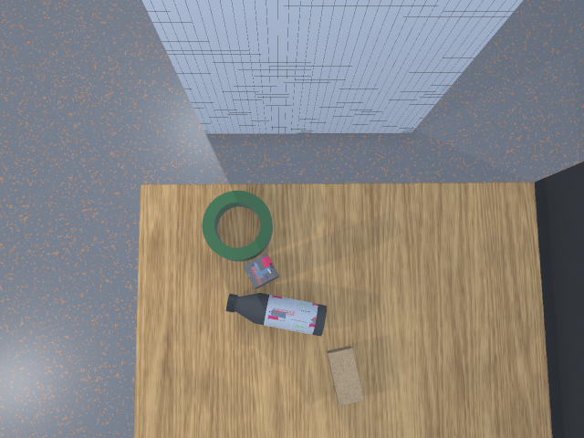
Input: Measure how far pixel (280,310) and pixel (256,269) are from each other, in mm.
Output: 93
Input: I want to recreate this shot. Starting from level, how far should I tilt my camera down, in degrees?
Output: 82
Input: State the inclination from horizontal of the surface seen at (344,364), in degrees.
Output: 0
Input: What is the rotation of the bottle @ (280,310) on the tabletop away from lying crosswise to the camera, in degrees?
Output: 11
